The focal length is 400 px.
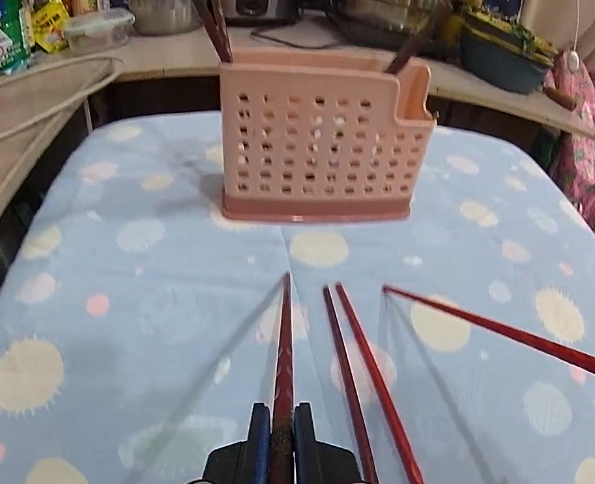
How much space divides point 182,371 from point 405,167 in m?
0.260

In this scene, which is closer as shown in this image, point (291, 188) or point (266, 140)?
point (266, 140)

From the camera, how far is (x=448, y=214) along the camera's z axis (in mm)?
410

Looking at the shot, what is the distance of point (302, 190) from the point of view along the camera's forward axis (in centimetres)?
35.6

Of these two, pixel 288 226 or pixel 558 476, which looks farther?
pixel 288 226

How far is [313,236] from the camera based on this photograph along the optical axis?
1.176 feet

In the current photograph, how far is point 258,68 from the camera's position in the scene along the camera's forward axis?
0.911 ft

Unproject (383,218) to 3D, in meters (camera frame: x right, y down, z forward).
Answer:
(0.084, -0.025, 0.389)

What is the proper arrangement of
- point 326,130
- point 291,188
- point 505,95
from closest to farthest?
point 326,130 → point 291,188 → point 505,95

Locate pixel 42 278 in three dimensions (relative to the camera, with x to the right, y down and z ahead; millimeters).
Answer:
(-220, 23, 294)

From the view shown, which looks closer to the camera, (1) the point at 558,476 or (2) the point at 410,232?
(1) the point at 558,476

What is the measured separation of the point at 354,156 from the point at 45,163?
41.0 centimetres

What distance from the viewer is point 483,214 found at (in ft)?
1.379

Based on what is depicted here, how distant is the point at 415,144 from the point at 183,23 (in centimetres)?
69.5

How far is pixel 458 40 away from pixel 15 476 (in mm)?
1122

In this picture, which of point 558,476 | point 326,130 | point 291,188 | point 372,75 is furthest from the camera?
point 291,188

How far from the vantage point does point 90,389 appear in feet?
0.749

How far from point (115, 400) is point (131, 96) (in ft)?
2.159

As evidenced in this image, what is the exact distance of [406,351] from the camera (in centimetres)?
27.8

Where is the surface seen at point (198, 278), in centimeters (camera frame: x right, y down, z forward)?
(-7.8, 2.8, 31.1)

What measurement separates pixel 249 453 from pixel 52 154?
542 mm

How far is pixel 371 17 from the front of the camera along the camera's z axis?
0.804 metres

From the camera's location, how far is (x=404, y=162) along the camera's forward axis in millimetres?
355
